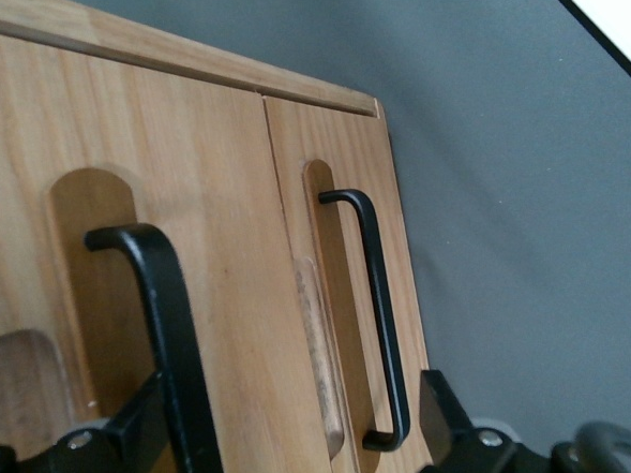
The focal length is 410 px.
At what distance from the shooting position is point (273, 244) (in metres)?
0.224

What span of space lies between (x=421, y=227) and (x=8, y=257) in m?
0.300

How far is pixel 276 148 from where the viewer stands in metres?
0.235

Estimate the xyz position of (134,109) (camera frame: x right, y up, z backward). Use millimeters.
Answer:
(-72, 51, -165)

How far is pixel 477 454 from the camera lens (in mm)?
89

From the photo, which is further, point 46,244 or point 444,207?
point 444,207

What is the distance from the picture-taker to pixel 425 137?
0.345m

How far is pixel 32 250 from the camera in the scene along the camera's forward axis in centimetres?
12.9

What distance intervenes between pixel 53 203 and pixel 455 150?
28.8cm

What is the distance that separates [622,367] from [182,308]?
1.039 feet

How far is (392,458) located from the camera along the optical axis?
297 millimetres

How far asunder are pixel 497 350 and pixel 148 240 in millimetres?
308

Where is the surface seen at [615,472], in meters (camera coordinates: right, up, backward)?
(0.061, -0.048, -0.083)

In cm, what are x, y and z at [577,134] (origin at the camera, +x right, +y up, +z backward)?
(18.4, 7.2, -28.5)

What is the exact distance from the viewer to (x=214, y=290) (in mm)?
188

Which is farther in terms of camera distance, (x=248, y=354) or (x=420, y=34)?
(x=420, y=34)

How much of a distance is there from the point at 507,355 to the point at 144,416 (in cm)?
30.4

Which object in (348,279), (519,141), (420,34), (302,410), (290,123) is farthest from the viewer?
(420,34)

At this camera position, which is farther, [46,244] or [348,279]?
[348,279]

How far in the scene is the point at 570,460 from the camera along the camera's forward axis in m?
0.087

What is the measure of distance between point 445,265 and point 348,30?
22.5 cm

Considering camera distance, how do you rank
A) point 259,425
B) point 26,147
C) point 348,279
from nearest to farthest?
point 26,147
point 259,425
point 348,279

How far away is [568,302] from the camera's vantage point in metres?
0.305
